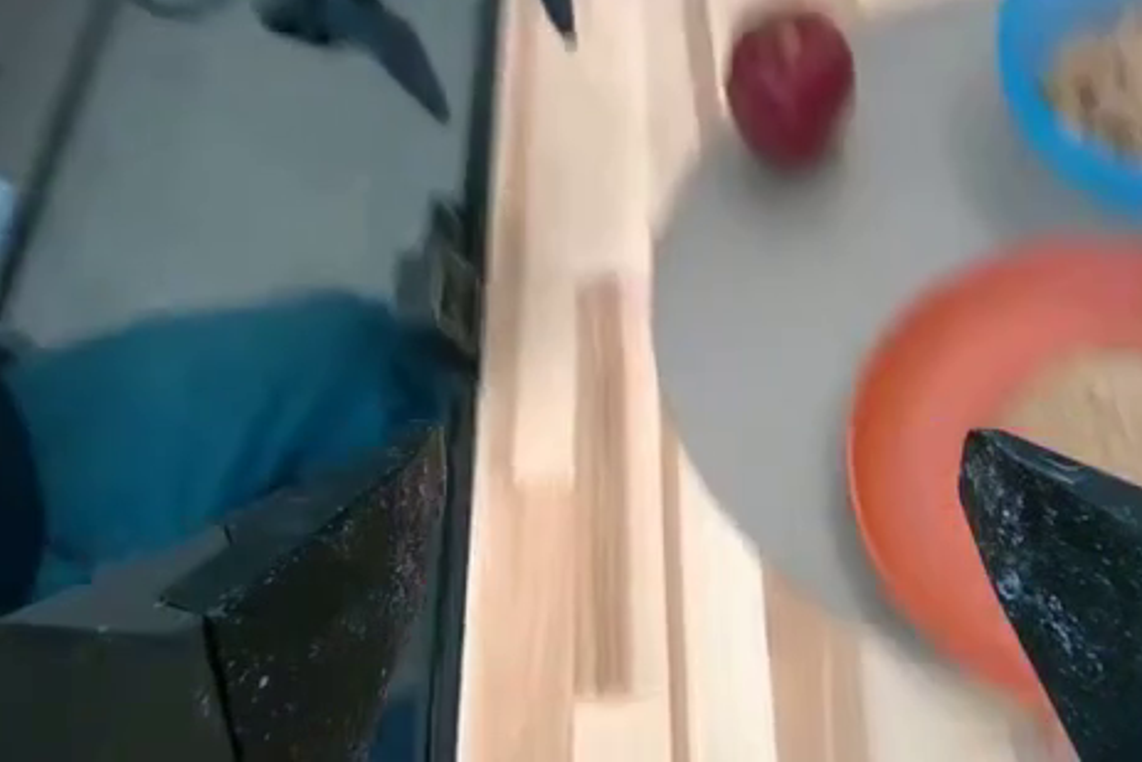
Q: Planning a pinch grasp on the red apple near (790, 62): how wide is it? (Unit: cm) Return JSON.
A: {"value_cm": 6.4}
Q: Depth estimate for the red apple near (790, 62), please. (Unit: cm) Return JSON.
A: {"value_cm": 39.2}
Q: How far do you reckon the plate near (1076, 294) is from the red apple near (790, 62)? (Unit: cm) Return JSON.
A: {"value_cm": 17.2}
